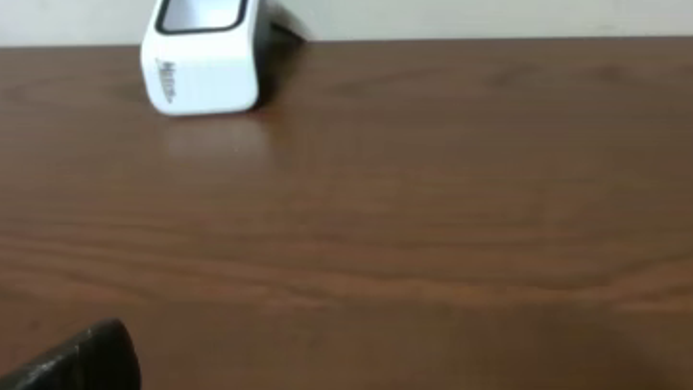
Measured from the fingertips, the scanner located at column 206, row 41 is 0.426 meters away.
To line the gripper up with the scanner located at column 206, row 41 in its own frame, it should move 0.179 meters to the left and 0.057 meters down.
